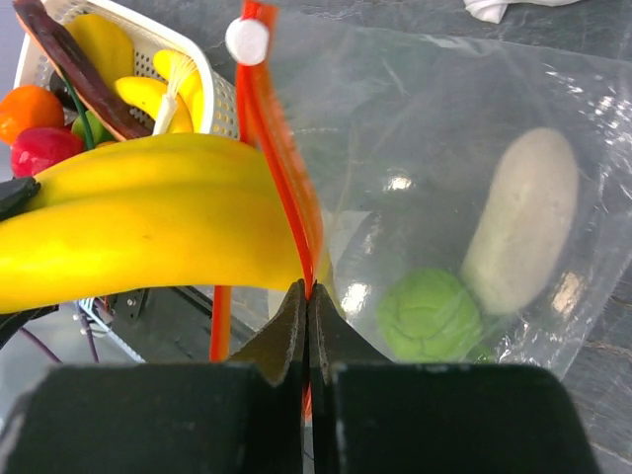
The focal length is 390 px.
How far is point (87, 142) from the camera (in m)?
0.446
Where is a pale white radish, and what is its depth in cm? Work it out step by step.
Location: (525, 222)
Edges: (493, 314), (557, 131)
Span in pixels = sqrt((557 - 493)**2 + (314 - 131)**2) = 194 px
Actual span ~ 14.0 cm
Distance = focal length * actual span / span in pixels = 390 * 14.0 / 194 = 28.1 cm
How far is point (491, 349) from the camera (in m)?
0.294
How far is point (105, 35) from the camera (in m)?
0.460
